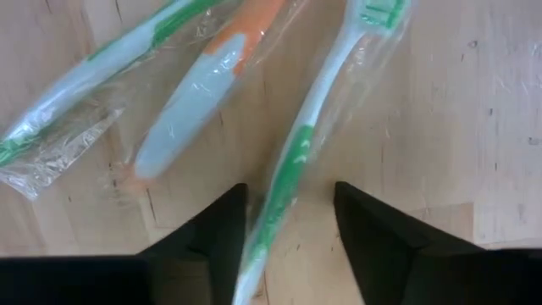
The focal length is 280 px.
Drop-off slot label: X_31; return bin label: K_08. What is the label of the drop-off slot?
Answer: The drop-off slot is labelled X_31.
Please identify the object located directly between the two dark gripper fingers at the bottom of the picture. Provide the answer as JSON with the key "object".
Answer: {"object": "toothbrush"}
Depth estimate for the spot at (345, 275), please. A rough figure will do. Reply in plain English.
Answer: The spot at (345, 275) sits about 4 in away.
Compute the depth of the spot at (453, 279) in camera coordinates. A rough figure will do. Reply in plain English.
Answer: I'd say 2 in.
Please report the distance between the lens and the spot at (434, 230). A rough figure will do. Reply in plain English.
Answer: 3 in.
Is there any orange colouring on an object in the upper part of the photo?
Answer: Yes, there is.
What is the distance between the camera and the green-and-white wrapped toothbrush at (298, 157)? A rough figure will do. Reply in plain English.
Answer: Somewhere near 4 in.
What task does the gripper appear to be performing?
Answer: Picking up a toothbrush
